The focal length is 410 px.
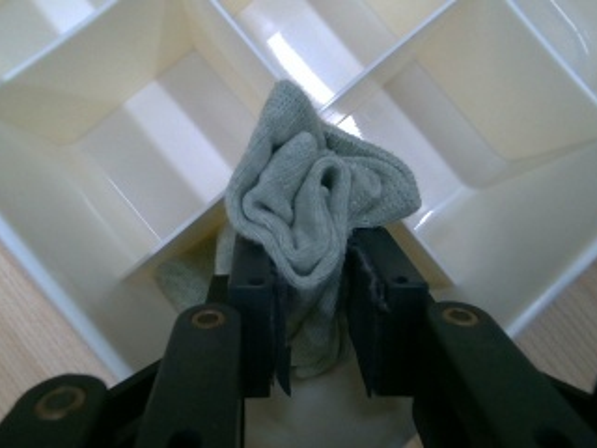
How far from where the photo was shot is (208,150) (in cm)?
14.9

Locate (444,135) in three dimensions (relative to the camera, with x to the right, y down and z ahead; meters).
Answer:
(0.056, -0.034, 0.159)

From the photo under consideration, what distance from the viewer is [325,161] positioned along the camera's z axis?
0.092m

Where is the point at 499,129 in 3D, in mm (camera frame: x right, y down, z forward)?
(73, -35, 153)

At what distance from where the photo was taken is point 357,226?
3.70 inches

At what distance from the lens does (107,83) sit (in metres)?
0.128

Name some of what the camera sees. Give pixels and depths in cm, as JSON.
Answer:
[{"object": "white plastic divided tray", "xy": [19, 252], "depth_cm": 6.8}, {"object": "crumpled grey-green knitted cloth", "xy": [318, 198], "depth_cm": 8.9}]

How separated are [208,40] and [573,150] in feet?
0.397

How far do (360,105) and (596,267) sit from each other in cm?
11.1

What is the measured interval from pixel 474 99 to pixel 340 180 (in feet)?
0.289

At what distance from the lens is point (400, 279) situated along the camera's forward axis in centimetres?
7.6

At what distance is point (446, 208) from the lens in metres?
0.157

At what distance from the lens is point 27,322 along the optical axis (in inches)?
5.50

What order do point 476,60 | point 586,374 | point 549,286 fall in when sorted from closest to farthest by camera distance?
point 549,286
point 476,60
point 586,374

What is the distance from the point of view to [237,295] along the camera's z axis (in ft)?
0.239

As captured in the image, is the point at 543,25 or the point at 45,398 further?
the point at 543,25

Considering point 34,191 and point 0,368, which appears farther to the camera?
point 0,368

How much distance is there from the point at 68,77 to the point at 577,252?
134 mm
